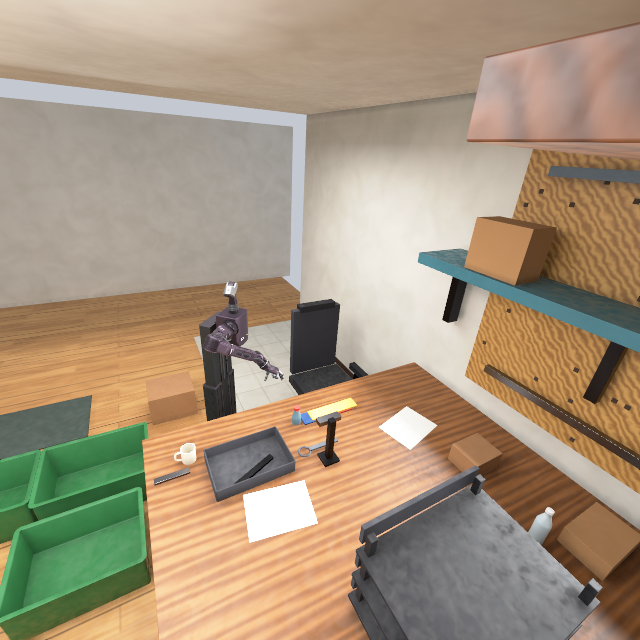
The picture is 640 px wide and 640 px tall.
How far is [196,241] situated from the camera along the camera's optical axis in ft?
20.652

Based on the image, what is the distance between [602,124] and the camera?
173 millimetres

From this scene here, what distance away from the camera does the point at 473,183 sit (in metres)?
2.307

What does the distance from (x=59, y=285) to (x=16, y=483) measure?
398.2cm

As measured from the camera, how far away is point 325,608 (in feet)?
4.395

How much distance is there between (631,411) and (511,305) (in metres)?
0.784

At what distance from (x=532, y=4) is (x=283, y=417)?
2.216 metres

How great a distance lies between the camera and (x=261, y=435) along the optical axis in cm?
206.9

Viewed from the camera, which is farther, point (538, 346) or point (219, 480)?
point (538, 346)

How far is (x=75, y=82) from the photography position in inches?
111.88

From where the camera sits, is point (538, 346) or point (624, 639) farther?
point (538, 346)

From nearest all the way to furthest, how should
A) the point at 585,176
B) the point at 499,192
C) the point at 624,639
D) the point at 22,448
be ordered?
the point at 624,639 < the point at 585,176 < the point at 499,192 < the point at 22,448

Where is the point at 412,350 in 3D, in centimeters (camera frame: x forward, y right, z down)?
(312.9, 85.8, 28.3)

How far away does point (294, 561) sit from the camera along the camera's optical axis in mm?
1487

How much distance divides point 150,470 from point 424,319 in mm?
2286

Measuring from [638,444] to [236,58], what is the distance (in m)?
2.804

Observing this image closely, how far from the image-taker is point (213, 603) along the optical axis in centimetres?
133.3

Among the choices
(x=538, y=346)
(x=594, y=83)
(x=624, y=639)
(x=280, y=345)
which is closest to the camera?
(x=594, y=83)

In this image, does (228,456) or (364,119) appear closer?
(228,456)

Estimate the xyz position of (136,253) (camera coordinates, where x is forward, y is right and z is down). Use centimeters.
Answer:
(590.7, -321.3, -116.4)

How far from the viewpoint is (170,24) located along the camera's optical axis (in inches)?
51.53

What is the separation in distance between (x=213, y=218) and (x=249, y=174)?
1.052 meters

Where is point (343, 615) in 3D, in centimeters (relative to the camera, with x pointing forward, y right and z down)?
(132.3, 9.2, 115.9)
